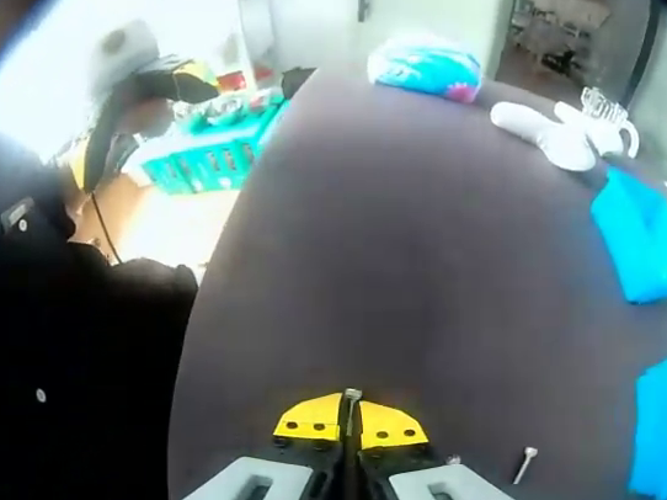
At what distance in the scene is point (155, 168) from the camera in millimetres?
1209

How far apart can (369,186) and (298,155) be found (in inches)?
2.95

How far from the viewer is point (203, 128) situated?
116.6cm

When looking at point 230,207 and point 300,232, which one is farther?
point 230,207

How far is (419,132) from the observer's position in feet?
0.747

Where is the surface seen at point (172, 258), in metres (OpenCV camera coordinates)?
(-0.820, 0.020, 1.148)

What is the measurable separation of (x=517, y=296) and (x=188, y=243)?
1354 mm

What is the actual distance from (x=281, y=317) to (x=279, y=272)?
0.029m

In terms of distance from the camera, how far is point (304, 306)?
14.7 cm

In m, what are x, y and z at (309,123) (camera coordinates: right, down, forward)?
(-0.027, -0.132, 0.250)

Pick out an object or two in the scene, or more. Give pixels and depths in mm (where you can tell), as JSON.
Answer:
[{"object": "green basket", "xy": [214, 157], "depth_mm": 1128}, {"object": "dark desk", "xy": [442, 255], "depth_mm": 155}, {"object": "small screw", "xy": [350, 399]}]

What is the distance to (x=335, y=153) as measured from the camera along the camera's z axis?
21.7 cm

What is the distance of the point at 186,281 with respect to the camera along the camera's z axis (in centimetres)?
31.2

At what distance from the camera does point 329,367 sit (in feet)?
0.416

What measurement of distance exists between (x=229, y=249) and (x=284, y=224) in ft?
0.142

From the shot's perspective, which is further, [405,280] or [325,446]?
[405,280]

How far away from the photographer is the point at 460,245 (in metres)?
0.157

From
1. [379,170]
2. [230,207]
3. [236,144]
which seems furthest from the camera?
[230,207]
